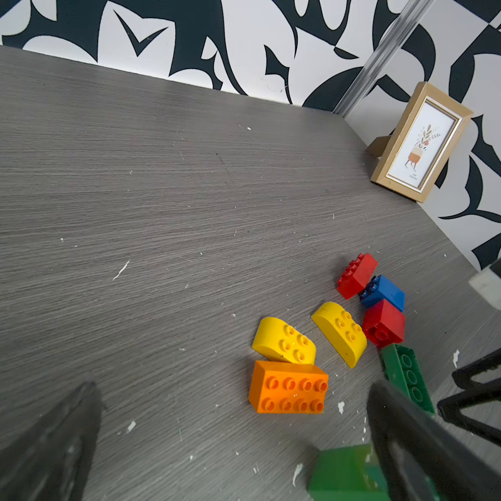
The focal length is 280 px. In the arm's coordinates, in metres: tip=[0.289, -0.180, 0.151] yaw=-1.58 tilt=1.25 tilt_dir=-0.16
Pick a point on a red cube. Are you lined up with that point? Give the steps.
Red cube: pixel (385, 320)
Where the gripper would land if it went straight down: (147, 457)
Offset right in the image ≈ 0.237 m
Offset up in the image ≈ 0.124 m
Image right, in the arm's axes = (cos(yaw), sin(yaw)) = (cos(-1.58), sin(-1.58)) = (-0.009, -1.000)
Image up, in the arm's axes = (-sin(yaw), cos(yaw)) = (1.000, -0.009)
Move = offset right × image right + offset up × image up = 0.237 × (-0.009, -1.000) + 0.124 × (1.000, -0.009) = (0.122, -0.238) m
Goal = tip + move = (0.289, -0.180) + (0.122, -0.238) = (0.411, -0.418) m
Distance to move = √(0.122² + (-0.238)²) = 0.267 m
Lined up (within 0.02 m)? 0.267 ≥ 0.02, so no
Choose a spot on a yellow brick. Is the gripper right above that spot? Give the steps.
Yellow brick: pixel (332, 319)
Where the gripper would land if it went straight down: (147, 457)
Offset right in the image ≈ 0.171 m
Offset up in the image ≈ 0.119 m
Image right, in the arm's axes = (cos(yaw), sin(yaw)) = (cos(-1.58), sin(-1.58)) = (-0.009, -1.000)
Image up, in the arm's axes = (-sin(yaw), cos(yaw)) = (1.000, -0.009)
Move = offset right × image right + offset up × image up = 0.171 × (-0.009, -1.000) + 0.119 × (1.000, -0.009) = (0.117, -0.172) m
Goal = tip + move = (0.289, -0.180) + (0.117, -0.172) = (0.406, -0.352) m
Distance to move = √(0.117² + (-0.172)²) = 0.208 m
Lined up (within 0.02 m)? 0.208 ≥ 0.02, so no
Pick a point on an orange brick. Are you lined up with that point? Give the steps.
Orange brick: pixel (287, 387)
Where the gripper would land if it went straight down: (147, 457)
Offset right in the image ≈ 0.096 m
Offset up in the image ≈ 0.043 m
Image right, in the arm's axes = (cos(yaw), sin(yaw)) = (cos(-1.58), sin(-1.58)) = (-0.009, -1.000)
Image up, in the arm's axes = (-sin(yaw), cos(yaw)) = (1.000, -0.009)
Move = offset right × image right + offset up × image up = 0.096 × (-0.009, -1.000) + 0.043 × (1.000, -0.009) = (0.042, -0.096) m
Goal = tip + move = (0.289, -0.180) + (0.042, -0.096) = (0.331, -0.276) m
Distance to move = √(0.042² + (-0.096)²) = 0.105 m
Lined up (within 0.02 m)? 0.105 ≥ 0.02, so no
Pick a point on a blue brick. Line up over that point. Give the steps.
Blue brick: pixel (382, 289)
Where the gripper would land if it went straight down: (147, 457)
Offset right in the image ≈ 0.251 m
Offset up in the image ≈ 0.165 m
Image right, in the arm's axes = (cos(yaw), sin(yaw)) = (cos(-1.58), sin(-1.58)) = (-0.009, -1.000)
Image up, in the arm's axes = (-sin(yaw), cos(yaw)) = (1.000, -0.009)
Move = offset right × image right + offset up × image up = 0.251 × (-0.009, -1.000) + 0.165 × (1.000, -0.009) = (0.163, -0.252) m
Goal = tip + move = (0.289, -0.180) + (0.163, -0.252) = (0.452, -0.432) m
Distance to move = √(0.163² + (-0.252)²) = 0.300 m
Lined up before the move (within 0.02 m)? 0.300 ≥ 0.02, so no
